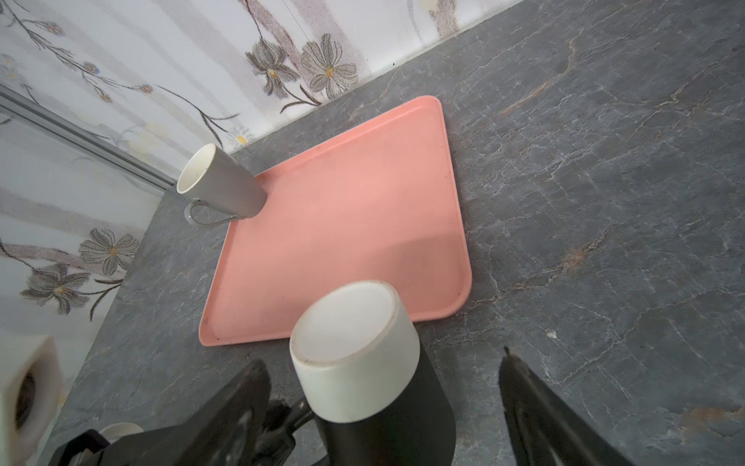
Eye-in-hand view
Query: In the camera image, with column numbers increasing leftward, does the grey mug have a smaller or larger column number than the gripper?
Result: larger
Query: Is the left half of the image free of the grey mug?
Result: no
